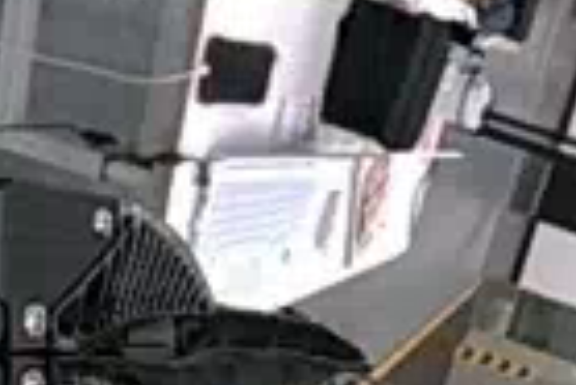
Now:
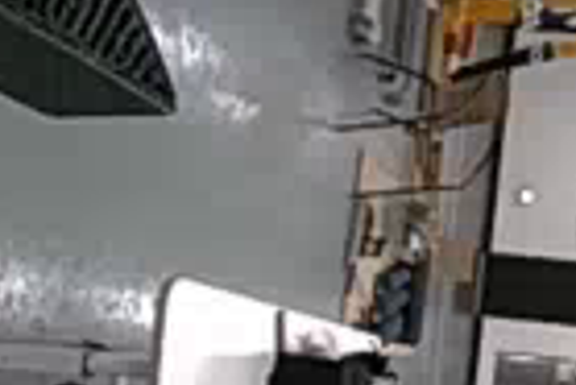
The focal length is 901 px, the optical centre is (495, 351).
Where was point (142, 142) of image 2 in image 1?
out of view
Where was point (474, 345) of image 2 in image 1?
out of view
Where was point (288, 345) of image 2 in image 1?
out of view
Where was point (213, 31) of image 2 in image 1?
out of view
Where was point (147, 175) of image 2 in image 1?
out of view
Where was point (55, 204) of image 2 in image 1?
out of view
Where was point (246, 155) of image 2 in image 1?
out of view
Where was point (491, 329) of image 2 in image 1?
out of view
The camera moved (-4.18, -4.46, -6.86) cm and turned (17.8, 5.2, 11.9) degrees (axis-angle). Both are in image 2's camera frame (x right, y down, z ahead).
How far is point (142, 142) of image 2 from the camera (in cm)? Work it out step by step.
Match in image 1: out of view, so can't triangulate
Depth by eye ≈ 247.0 cm
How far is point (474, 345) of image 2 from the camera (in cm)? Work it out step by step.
Match in image 1: out of view, so can't triangulate
Depth by eye ≈ 863.7 cm
